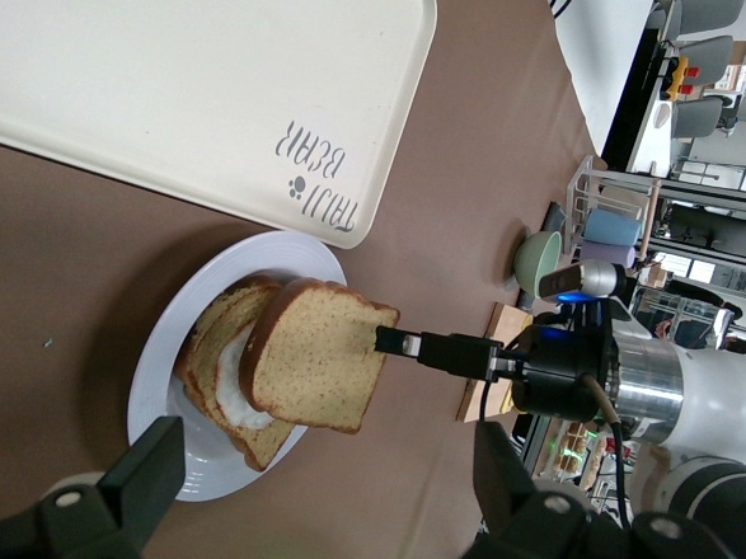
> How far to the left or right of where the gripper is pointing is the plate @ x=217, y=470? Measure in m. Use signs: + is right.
-0.102
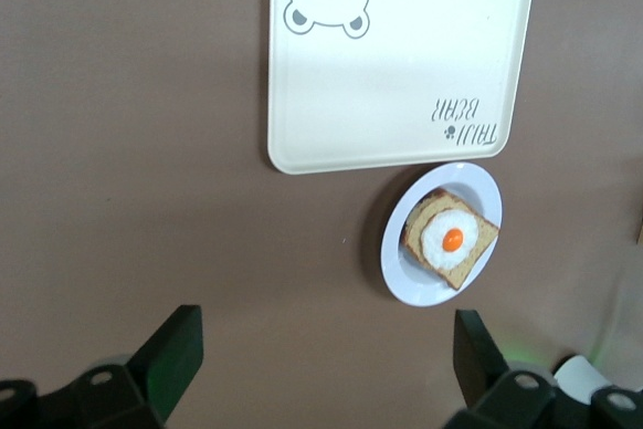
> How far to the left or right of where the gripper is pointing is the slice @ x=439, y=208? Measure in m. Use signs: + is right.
0.124
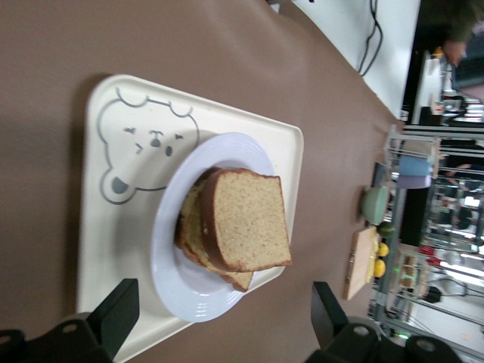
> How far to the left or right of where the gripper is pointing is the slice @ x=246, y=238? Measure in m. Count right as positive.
0.012
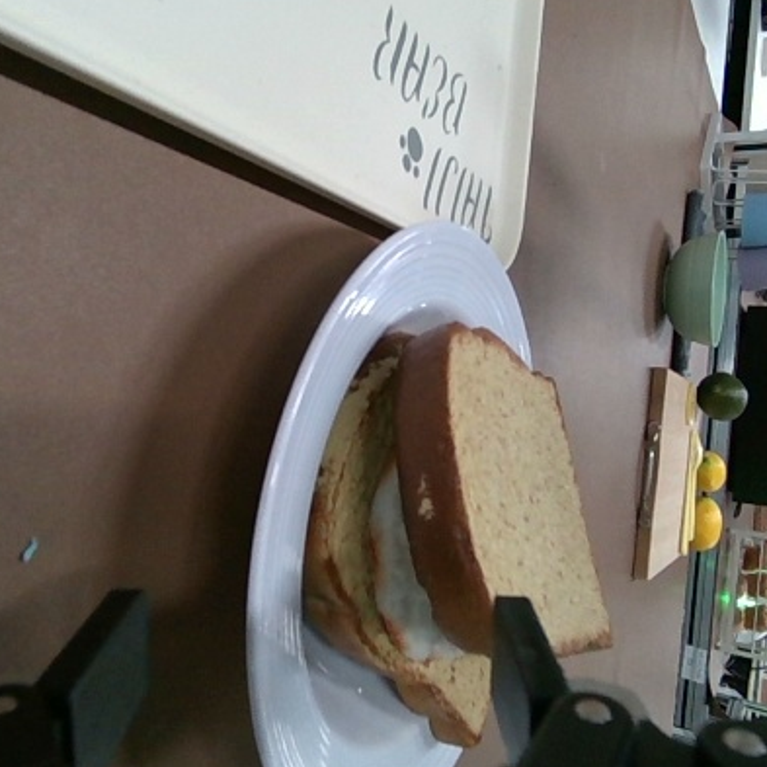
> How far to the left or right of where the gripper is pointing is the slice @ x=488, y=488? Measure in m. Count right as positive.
0.047
